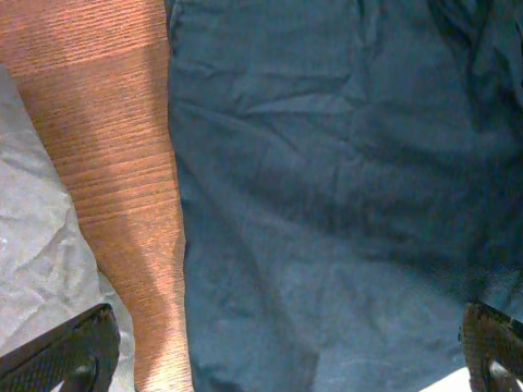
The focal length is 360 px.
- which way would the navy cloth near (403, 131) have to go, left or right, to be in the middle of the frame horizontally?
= left
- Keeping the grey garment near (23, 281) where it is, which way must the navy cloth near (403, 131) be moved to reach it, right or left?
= left
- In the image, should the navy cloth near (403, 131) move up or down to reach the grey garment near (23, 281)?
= down
